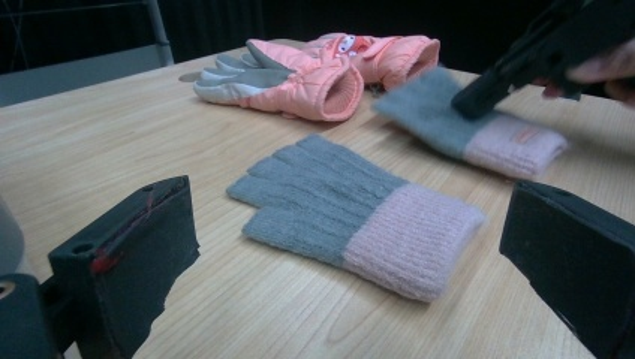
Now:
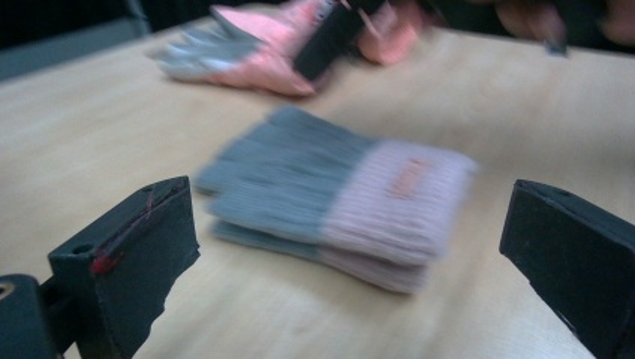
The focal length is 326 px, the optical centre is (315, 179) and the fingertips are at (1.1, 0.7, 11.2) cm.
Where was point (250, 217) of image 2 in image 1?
[278, 234]
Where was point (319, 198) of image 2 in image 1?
[342, 226]
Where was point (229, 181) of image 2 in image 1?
[258, 196]
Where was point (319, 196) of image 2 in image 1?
[342, 225]
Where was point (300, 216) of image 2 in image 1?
[323, 240]
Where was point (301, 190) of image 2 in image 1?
[326, 216]
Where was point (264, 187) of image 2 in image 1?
[290, 207]
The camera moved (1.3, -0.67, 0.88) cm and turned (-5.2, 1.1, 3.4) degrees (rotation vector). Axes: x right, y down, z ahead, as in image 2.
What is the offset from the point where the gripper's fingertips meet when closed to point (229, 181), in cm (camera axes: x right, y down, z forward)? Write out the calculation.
Match in image 1: (258, 196)
Lens distortion: small
With the camera's turn undone = (258, 196) rotated by (5.2, -1.1, -3.4) degrees = (252, 170)
Shift in x = 252 − 229 = 23 px
Pixels from centre = 252 − 315 = -63 px
Depth = (focal length × move right − pixels from centre × move ahead) ÷ shift = (326 × 1.3 − (-63) × 0.88) ÷ 23 = (423.8 − (-55.44)) ÷ 23 = 479.24 ÷ 23 = 20.8 cm
Right of the camera = (x − centre x) × depth ÷ focal length = (229 − 315) × 20.8 ÷ 326 = -5.5 cm
Down from the camera = (y − centre y) × depth ÷ focal length = (181 − 179) × 20.8 ÷ 326 = 0.1 cm
From the fingertips = (right, down, depth) − fingertips = (-5.5, 0.1, 20.8) − (1.1, 0.7, 11.2) = (-6.6, -0.6, 9.6) cm
Between the fingers? no
